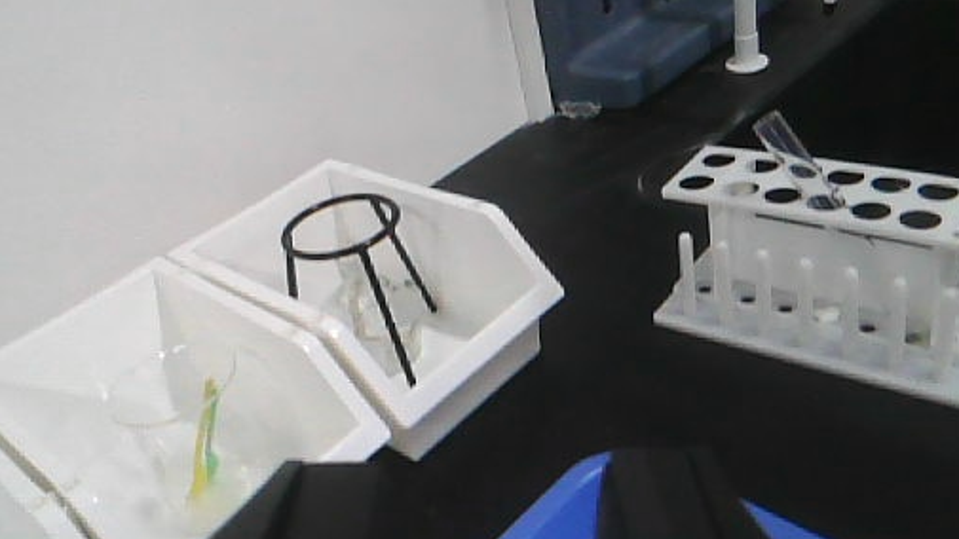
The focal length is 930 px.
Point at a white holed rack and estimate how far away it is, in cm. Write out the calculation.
Location: (849, 291)
Edges: (826, 369), (863, 163)
Size in the image = √((863 - 826)² + (369 - 163)²) = 209 px
Real size ≈ 13.6 cm
Depth = focal length × real size / size in the image = 930 × 13.6 / 209 = 60.5 cm
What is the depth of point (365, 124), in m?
0.85
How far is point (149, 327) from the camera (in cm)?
67.2
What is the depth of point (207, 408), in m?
0.55
